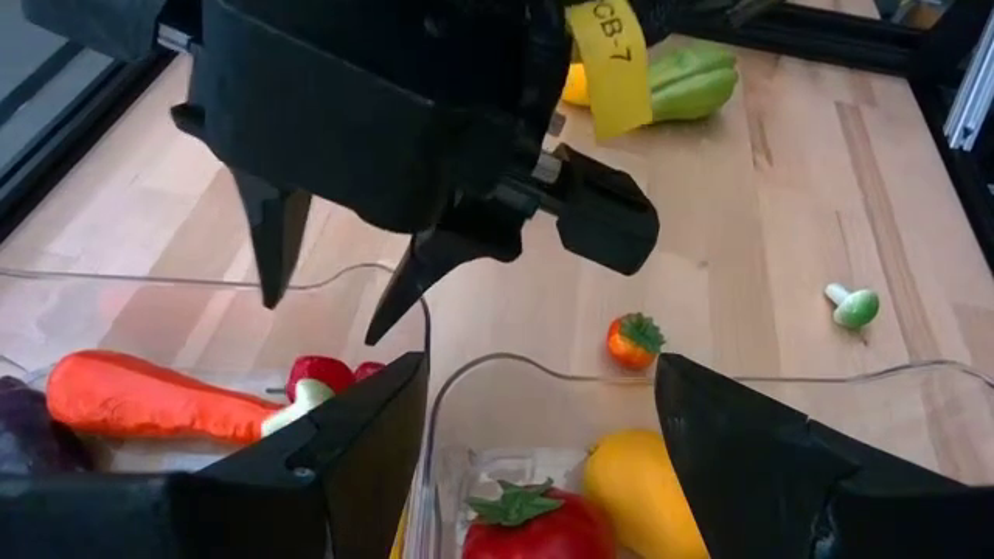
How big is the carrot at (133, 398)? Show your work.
Physical size ≈ 10.2 cm
Endpoints: (48, 381), (259, 423)
Apparent size = √((259 - 48)² + (423 - 381)²) = 215 px
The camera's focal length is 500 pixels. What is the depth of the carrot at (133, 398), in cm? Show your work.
Depth = focal length × physical size / apparent size = 500 × 10.2 / 215 = 23.7 cm
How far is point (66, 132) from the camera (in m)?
0.360
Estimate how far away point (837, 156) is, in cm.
44.4
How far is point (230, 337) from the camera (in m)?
0.305
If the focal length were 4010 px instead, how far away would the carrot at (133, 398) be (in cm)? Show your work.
Depth = focal length × physical size / apparent size = 4010 × 10.2 / 215 = 190.2 cm
